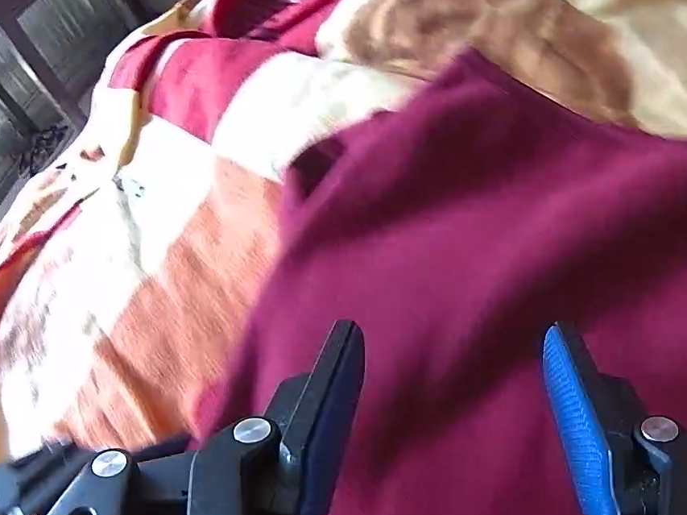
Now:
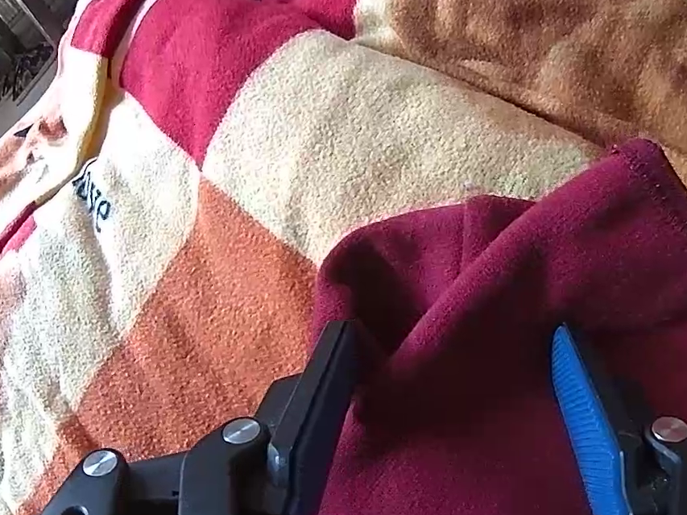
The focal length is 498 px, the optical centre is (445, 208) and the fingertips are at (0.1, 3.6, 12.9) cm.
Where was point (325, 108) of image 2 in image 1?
[296, 93]
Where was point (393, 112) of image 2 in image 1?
[338, 89]
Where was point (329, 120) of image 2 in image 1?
[298, 100]
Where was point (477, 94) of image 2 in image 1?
[394, 74]
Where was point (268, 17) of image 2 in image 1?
[257, 48]
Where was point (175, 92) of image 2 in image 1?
[193, 104]
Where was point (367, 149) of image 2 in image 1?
[322, 112]
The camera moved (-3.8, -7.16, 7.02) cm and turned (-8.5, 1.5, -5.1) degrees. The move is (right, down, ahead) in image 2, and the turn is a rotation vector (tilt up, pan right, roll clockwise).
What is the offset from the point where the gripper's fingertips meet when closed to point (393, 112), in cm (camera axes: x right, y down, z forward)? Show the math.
Match in image 1: (338, 89)
Lens distortion: small
Without the rotation = (338, 89) rotated by (8.5, -1.5, 5.1) degrees = (334, -4)
Disparity in y = -4 - 112 = -116 px
Pixels from centre = -4 - 208 = -212 px
Depth = (focal length × move down - pixels from centre × move ahead) / disparity = (498 × (-7.16) - (-212) × 7.02) / (-116) = (-3565.68 - (-1488.24)) / (-116) = -2077.44 / (-116) = 17.9 cm
Right of the camera = (x - centre x) × depth / focal length = (393 - 445) × 17.9 / 498 = -1.9 cm
Down from the camera = (y - centre y) × depth / focal length = (112 - 208) × 17.9 / 498 = -3.5 cm
From the fingertips = (right, down, depth) - fingertips = (-1.9, -3.5, 17.9) - (0.1, 3.6, 12.9) = (-2.0, -7.1, 5.0) cm
Would the fingertips close on that exact spot? no
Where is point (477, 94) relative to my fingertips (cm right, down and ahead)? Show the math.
Match in image 1: (394, 74)
Lens distortion: small
Without the rotation = (394, 74) rotated by (8.5, -1.5, 5.1) degrees = (394, -15)
Disparity in y = -15 - 94 = -109 px
Pixels from centre = -15 - 208 = -223 px
Depth = (focal length × move down - pixels from centre × move ahead) / disparity = (498 × (-7.16) - (-223) × 7.02) / (-109) = (-3565.68 - (-1565.46)) / (-109) = -2000.22 / (-109) = 18.4 cm
Right of the camera = (x - centre x) × depth / focal length = (477 - 445) × 18.4 / 498 = 1.2 cm
Down from the camera = (y - centre y) × depth / focal length = (94 - 208) × 18.4 / 498 = -4.2 cm
From the fingertips = (right, down, depth) - fingertips = (1.2, -4.2, 18.4) - (0.1, 3.6, 12.9) = (1.1, -7.8, 5.5) cm
Would the fingertips close on that exact spot? no
